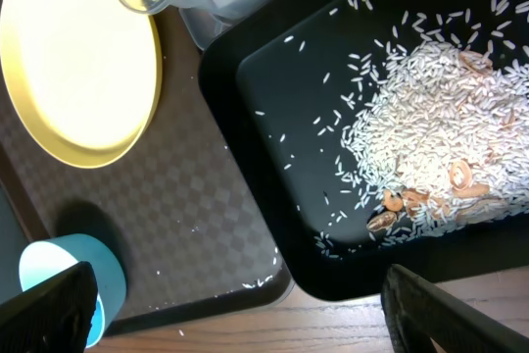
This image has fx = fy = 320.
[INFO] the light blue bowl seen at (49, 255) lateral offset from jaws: Left 7.4 inches.
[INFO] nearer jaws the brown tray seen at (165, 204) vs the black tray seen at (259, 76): The black tray.
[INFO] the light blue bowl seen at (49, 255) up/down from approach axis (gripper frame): Down 5.3 inches.
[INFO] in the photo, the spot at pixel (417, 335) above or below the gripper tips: Below.
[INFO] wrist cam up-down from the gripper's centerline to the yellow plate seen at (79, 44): Up 2.4 inches.
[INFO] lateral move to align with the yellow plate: Left 5.6 inches.
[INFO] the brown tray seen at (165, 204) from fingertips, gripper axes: Left 2.6 inches, down 3.0 inches and forward 7.3 inches.
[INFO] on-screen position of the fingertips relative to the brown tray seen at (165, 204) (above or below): Below.
